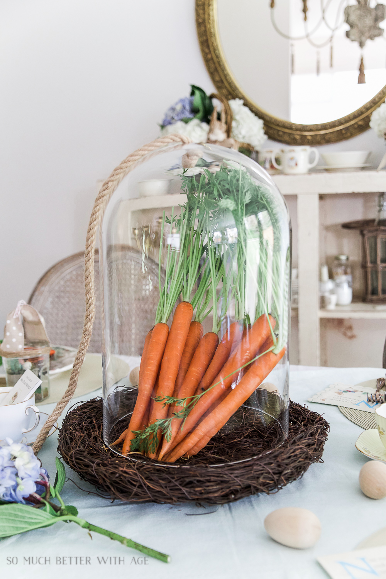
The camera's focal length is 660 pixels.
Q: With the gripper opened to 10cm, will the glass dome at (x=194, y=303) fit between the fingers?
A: No.
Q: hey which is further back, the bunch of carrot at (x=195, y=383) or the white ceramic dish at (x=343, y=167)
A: white ceramic dish
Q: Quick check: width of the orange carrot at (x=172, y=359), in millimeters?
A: 22
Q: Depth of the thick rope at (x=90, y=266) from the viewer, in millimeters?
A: 803
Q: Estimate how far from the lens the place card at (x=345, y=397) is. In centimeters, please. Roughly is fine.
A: 98
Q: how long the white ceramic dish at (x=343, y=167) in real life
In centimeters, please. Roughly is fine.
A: 16
